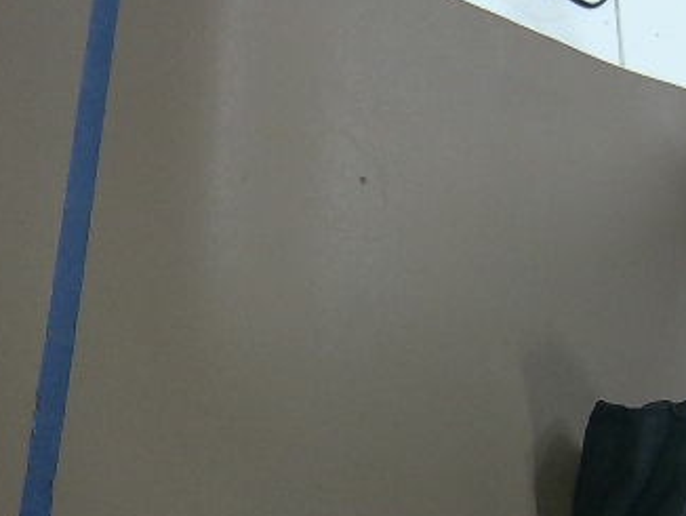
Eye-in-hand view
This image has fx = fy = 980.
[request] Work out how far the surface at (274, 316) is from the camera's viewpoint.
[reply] roughly 37.6 centimeters
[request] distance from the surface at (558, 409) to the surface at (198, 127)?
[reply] roughly 20.3 centimeters
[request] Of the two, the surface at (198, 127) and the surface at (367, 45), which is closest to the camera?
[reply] the surface at (198, 127)
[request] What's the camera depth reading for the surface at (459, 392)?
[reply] roughly 41.4 centimeters
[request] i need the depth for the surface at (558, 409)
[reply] roughly 44.2 centimeters
